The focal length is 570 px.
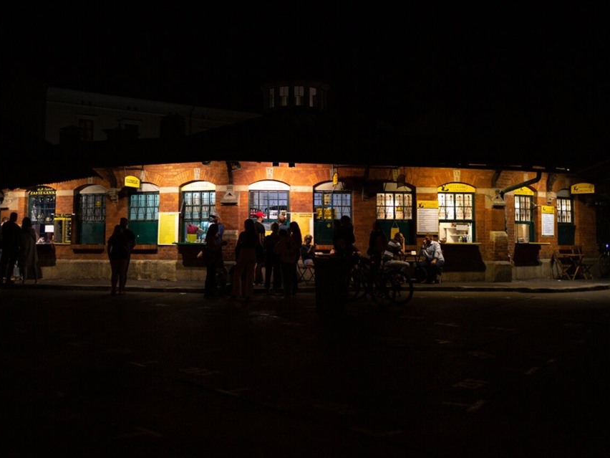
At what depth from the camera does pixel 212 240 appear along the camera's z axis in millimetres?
14187

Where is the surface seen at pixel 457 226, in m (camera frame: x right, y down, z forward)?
(5.39, -0.10, 20.33)

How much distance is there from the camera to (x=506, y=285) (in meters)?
18.0

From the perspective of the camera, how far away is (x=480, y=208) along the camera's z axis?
20.3 m

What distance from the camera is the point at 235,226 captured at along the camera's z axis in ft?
62.3

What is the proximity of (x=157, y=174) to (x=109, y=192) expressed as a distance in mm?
1907

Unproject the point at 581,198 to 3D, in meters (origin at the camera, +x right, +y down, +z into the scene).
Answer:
(10.96, -1.19, 22.72)

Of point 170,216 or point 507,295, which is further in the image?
point 170,216

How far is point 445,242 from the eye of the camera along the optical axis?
65.4 feet

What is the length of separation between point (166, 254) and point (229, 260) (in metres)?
2.42

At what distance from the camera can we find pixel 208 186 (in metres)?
19.6

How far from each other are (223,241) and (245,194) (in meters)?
3.15

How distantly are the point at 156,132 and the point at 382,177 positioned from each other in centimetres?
2943

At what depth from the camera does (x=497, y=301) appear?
45.1 ft

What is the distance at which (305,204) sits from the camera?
19328mm

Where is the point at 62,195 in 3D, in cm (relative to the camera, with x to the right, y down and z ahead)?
(-880, -122, 2083)

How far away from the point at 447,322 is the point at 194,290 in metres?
8.27

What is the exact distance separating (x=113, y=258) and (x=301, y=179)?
7034 mm

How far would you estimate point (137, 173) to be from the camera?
2002 cm

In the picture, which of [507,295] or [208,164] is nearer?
[507,295]
